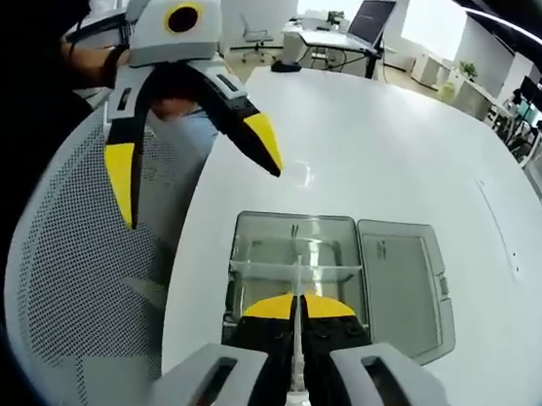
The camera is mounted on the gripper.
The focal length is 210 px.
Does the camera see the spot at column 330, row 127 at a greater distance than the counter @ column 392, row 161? yes
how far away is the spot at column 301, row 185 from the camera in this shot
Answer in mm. 281
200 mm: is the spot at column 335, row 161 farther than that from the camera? yes
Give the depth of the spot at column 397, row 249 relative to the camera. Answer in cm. 19.2
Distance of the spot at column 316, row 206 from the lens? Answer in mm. 260
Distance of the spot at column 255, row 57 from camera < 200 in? yes
